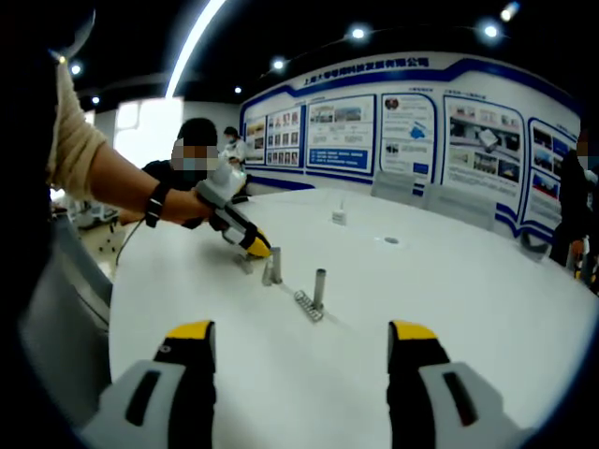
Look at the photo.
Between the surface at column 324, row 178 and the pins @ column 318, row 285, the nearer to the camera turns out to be the pins @ column 318, row 285.
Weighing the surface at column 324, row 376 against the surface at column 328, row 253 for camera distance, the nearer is the surface at column 324, row 376.
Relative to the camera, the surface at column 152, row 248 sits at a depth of 365 millimetres.
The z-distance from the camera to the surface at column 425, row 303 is 241 millimetres.
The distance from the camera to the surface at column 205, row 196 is 289 millimetres.
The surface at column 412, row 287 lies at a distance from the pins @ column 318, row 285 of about 175 millimetres.
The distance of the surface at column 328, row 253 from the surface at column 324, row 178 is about 2562 millimetres.
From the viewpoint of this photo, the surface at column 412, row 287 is 282 millimetres away.
